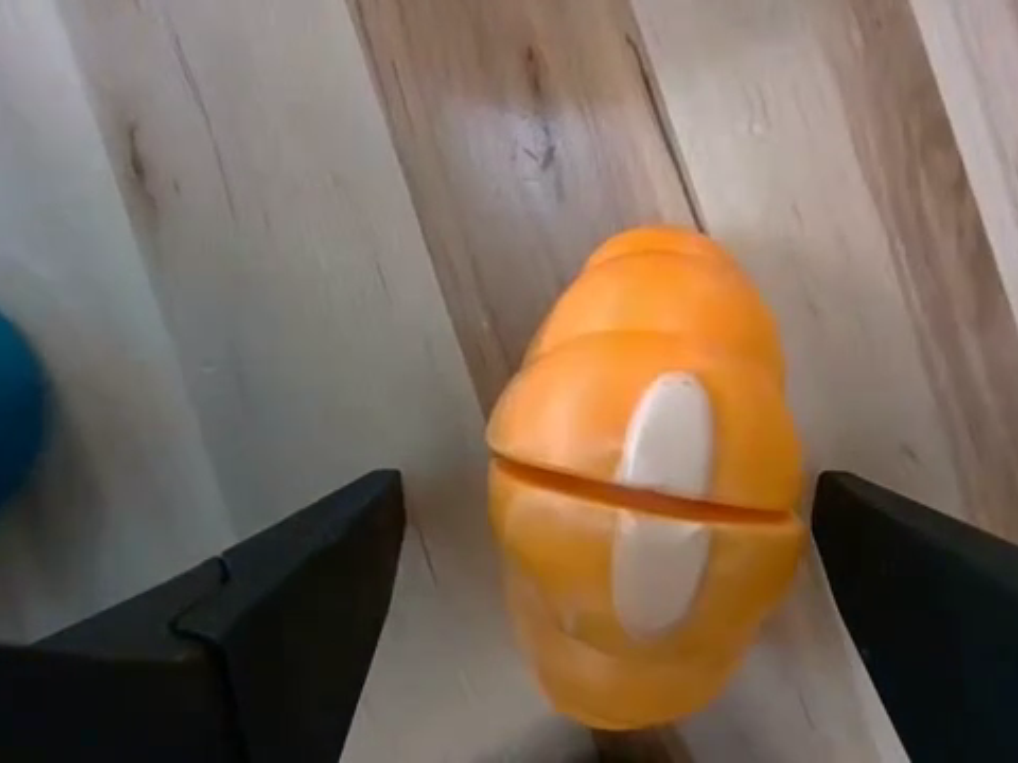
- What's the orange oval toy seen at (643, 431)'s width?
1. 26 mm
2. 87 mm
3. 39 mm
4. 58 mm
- 3
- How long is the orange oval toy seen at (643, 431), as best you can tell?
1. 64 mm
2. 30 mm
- 1
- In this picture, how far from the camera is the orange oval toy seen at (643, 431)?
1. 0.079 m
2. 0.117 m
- 1
